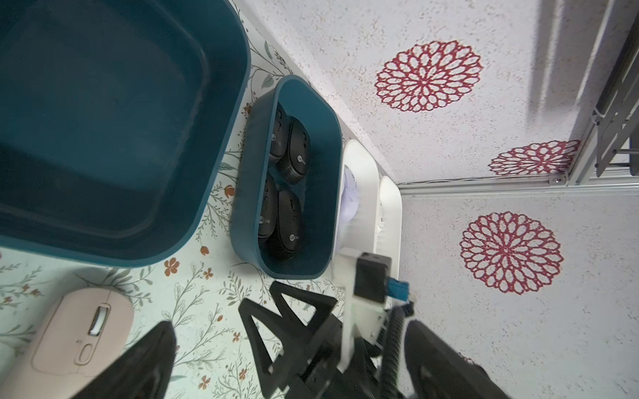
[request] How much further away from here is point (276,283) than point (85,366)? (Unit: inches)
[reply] 5.4 inches.
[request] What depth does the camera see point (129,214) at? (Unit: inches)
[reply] 8.3 inches.
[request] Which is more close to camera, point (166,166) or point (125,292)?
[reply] Point (125,292).
